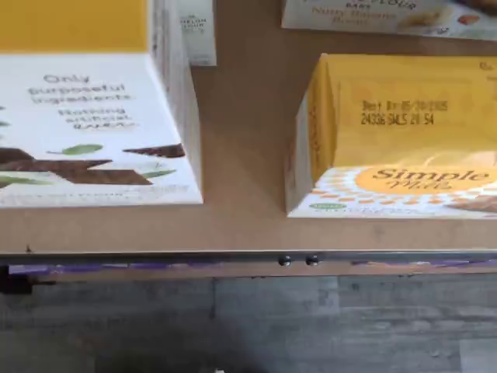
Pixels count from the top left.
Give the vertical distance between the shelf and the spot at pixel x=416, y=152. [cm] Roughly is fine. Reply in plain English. Its height is 14 centimetres.
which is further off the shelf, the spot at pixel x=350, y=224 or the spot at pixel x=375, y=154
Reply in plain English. The spot at pixel x=375, y=154 is higher.
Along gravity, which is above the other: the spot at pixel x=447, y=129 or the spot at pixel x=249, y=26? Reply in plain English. It's the spot at pixel x=447, y=129.
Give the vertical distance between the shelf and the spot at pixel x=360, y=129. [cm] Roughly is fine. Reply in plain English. Its height is 14 centimetres.
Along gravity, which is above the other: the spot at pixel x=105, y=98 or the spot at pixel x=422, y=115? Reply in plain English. The spot at pixel x=105, y=98 is higher.
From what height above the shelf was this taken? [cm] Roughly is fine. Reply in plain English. The camera is at 29 centimetres.
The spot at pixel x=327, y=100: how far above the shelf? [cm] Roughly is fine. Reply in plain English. Its height is 13 centimetres.
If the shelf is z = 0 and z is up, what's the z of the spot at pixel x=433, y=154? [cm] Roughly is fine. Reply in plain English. It's 14 centimetres up.
